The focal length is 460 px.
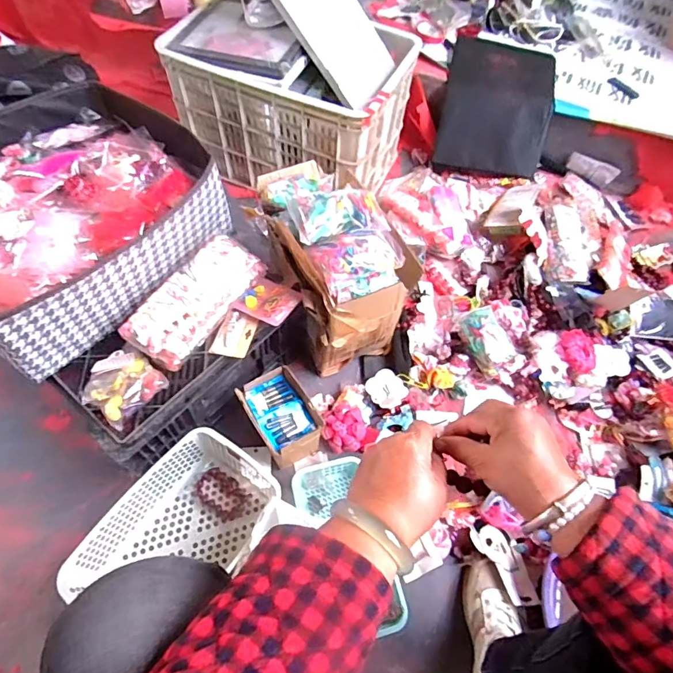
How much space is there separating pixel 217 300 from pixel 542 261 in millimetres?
745

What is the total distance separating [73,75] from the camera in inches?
50.12

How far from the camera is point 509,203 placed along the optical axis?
1096 millimetres

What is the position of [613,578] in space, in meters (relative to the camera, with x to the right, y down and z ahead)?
(0.179, 0.156, 0.291)

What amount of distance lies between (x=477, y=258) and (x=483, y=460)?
81.0cm

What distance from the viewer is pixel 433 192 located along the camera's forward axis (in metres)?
1.081

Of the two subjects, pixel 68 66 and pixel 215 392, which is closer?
pixel 215 392

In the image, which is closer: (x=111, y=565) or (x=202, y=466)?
(x=111, y=565)

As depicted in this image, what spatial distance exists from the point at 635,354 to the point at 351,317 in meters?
0.659

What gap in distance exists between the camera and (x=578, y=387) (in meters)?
0.918

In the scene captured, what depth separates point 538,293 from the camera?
100.4 cm

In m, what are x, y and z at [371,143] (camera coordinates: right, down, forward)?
(0.080, -0.433, 1.024)

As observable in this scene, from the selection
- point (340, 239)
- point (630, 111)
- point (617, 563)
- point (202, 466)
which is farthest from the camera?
point (630, 111)

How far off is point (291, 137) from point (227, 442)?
2.239 ft

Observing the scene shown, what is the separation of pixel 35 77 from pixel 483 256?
124.7 cm

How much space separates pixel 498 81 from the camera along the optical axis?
47.65 inches

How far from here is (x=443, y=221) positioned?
1.061m

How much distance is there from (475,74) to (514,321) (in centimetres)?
71.5

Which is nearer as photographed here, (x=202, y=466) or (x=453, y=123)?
(x=202, y=466)

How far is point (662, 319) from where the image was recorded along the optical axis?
1.041 meters

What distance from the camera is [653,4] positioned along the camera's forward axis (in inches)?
63.39

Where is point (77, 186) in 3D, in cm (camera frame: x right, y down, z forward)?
(-37.5, -21.7, 66.7)

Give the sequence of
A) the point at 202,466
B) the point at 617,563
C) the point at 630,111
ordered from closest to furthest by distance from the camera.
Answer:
1. the point at 617,563
2. the point at 202,466
3. the point at 630,111
